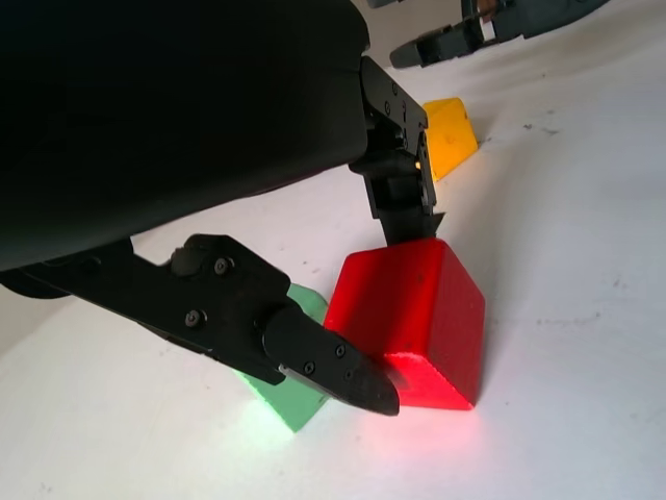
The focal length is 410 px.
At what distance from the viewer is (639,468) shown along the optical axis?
12.3 cm

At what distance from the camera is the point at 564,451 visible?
135mm

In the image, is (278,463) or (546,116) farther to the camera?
(546,116)

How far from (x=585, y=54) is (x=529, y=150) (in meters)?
0.172

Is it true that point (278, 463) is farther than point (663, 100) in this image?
No

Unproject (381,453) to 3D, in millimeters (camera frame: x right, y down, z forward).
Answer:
(20, 84, 166)

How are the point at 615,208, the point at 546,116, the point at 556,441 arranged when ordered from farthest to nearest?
the point at 546,116 > the point at 615,208 > the point at 556,441

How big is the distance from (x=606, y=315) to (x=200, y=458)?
0.670 ft

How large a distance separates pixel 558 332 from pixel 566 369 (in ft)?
0.059

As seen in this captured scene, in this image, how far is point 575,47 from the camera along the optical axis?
0.407 meters

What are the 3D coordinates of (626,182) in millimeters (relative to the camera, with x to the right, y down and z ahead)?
(161, -35, 220)

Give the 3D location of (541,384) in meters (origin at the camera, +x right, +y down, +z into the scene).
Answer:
(0.081, 0.053, 0.156)

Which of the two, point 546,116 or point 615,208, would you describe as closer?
point 615,208

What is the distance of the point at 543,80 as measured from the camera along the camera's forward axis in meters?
0.382

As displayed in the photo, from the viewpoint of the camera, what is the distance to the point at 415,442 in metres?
0.162

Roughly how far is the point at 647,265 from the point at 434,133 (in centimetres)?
17.2

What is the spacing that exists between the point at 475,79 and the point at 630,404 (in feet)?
1.373

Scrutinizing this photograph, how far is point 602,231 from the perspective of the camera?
7.93 inches

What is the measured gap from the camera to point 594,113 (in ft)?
0.963

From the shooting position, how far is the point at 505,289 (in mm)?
202

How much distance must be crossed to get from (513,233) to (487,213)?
0.105ft

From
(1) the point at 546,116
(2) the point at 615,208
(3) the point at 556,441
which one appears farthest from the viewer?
(1) the point at 546,116

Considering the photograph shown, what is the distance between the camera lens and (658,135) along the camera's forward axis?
0.784ft
